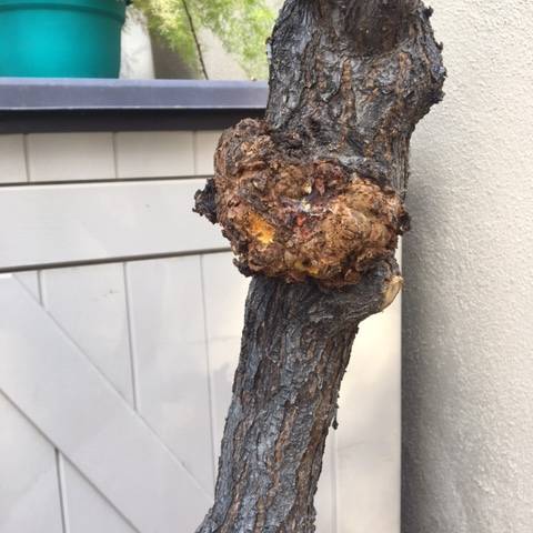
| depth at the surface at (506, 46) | 910 mm |
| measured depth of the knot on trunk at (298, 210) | 622 mm |
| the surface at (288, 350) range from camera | 694 mm |
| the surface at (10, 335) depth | 885 mm |
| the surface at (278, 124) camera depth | 667 mm |
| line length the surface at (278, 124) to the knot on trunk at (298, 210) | 78 mm |
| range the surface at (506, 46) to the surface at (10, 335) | 552 mm |
